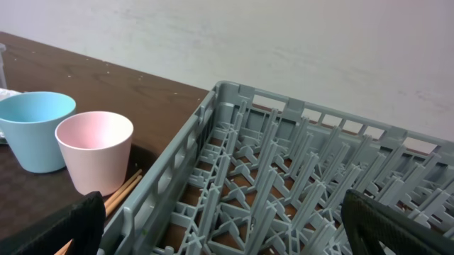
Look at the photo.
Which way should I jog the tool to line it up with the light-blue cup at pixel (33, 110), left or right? Left
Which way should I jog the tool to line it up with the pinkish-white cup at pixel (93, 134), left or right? Left
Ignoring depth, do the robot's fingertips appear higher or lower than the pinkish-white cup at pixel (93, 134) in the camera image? Lower
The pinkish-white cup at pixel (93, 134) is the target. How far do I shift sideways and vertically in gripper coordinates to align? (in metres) 0.164m left; 0.056m down
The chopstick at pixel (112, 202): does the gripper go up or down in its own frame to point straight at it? Down
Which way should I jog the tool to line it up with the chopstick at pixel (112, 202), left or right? Left
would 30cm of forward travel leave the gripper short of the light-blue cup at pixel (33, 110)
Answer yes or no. No
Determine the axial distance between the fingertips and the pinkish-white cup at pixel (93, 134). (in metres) 0.182m
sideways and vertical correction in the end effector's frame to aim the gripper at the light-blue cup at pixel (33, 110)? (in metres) 0.243m left; 0.031m down
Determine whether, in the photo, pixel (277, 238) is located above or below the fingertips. Below
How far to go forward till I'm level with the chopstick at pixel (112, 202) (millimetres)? 138mm
